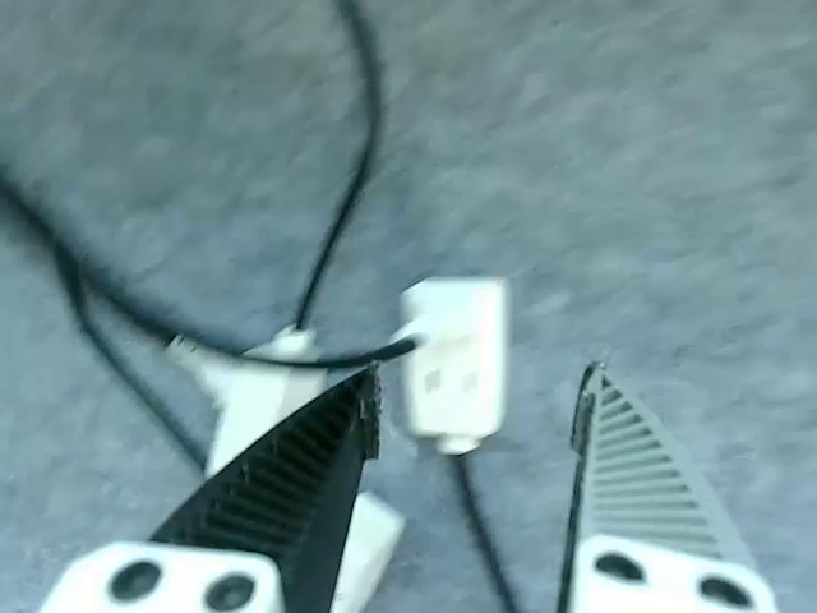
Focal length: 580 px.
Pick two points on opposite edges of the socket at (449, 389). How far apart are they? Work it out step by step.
Real size ≈ 6.7 cm
Endpoints: (449, 277), (449, 454)
Size in the image = 454 − 277 = 177 px
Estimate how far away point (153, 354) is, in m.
0.254
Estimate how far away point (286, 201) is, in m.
0.232
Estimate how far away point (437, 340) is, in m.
0.201
